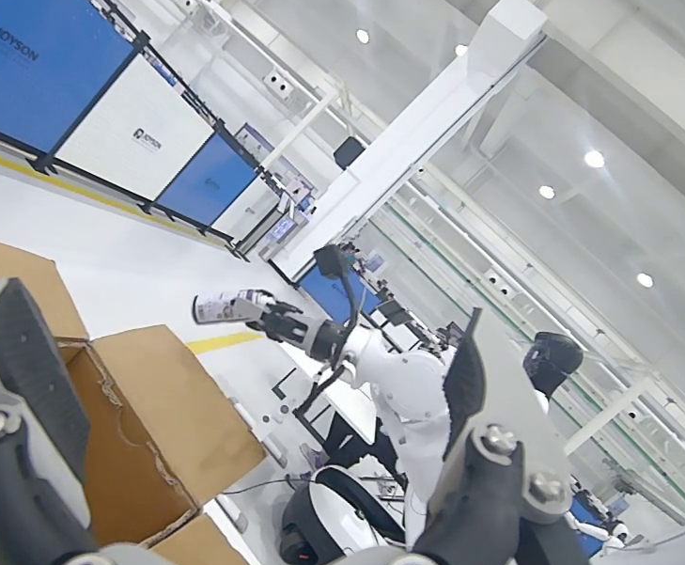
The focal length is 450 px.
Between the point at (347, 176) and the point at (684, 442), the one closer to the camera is the point at (347, 176).
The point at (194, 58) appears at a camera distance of 8.42 metres.
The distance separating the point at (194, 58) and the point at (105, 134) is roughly 6.44 metres.
